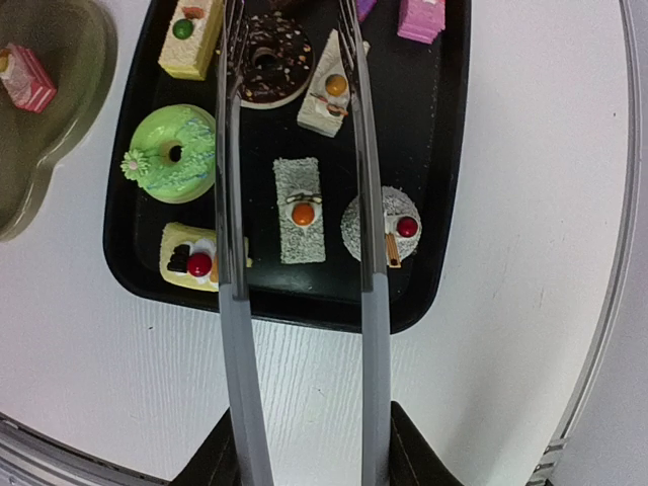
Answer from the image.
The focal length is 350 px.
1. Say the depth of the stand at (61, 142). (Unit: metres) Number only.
0.220
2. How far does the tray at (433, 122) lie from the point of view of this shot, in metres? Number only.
0.241
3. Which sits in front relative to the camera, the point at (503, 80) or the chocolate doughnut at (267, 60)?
chocolate doughnut at (267, 60)
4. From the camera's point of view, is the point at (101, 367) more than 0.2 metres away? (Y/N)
Y
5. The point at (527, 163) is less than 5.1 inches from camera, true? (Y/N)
N
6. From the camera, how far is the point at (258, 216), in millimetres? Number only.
245
